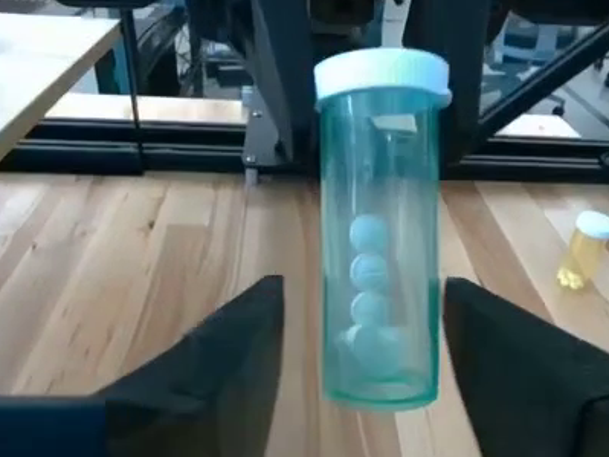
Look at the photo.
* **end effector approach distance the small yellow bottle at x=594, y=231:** 235 millimeters.
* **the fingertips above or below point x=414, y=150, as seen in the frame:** Below.
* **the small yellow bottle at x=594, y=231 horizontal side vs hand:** Right.
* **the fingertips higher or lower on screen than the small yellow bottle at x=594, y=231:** Lower.
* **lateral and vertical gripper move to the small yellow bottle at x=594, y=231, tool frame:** Right: 181 millimeters, down: 77 millimeters.
